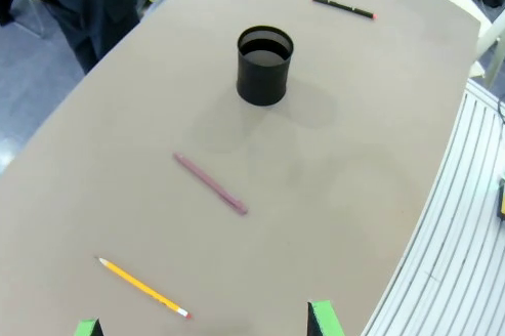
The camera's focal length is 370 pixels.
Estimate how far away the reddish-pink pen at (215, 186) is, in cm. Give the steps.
True span ≈ 14.0 cm
Opposite edges: (175, 153), (246, 212)
Span in the image = sqrt((246 - 175)^2 + (212 - 153)^2) = 92 px
Distance from the camera = focal length * true span / span in the image = 370 * 14.0 / 92 = 56.3 cm
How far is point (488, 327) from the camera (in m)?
0.549
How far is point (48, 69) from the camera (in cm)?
184.4
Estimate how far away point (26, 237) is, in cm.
53.6
